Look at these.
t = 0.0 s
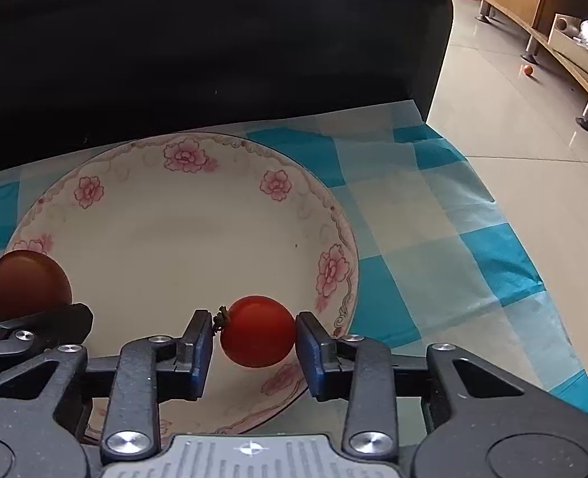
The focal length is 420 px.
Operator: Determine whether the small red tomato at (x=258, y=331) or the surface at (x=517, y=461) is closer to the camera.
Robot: surface at (x=517, y=461)
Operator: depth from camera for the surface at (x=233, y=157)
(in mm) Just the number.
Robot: 242
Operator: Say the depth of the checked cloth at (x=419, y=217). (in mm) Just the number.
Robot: 254
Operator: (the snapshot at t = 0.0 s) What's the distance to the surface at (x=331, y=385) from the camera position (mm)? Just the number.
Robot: 98
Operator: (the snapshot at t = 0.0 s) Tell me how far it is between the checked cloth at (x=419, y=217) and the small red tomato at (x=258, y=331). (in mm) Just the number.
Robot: 157
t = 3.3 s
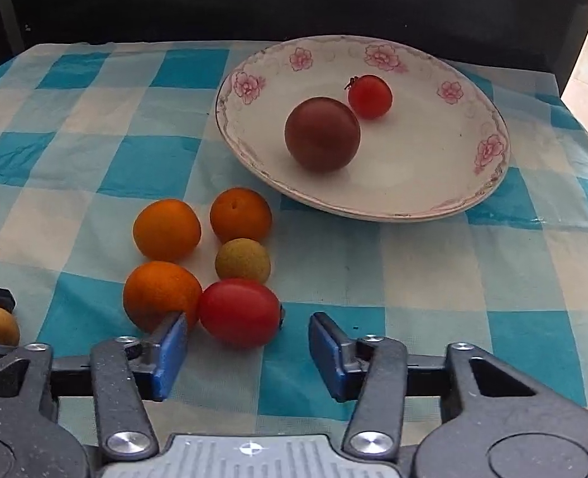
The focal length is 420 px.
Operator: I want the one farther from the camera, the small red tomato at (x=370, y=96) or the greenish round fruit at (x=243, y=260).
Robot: small red tomato
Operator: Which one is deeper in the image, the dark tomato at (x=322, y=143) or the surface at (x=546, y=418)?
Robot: dark tomato at (x=322, y=143)
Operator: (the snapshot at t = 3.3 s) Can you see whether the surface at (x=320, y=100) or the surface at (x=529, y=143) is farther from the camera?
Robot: surface at (x=529, y=143)
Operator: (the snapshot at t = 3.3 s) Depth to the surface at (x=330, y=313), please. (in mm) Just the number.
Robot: 194
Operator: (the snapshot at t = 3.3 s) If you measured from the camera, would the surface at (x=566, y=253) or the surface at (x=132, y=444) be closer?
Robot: surface at (x=132, y=444)
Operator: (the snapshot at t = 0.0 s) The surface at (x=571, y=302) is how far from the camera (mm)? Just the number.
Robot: 575
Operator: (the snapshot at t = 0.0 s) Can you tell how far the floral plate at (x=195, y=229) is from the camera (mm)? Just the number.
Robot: 229
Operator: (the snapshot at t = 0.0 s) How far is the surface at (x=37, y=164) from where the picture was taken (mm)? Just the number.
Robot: 263
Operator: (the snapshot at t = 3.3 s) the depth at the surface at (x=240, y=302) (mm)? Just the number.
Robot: 164
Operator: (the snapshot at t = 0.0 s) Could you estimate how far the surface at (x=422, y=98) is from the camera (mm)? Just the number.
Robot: 298
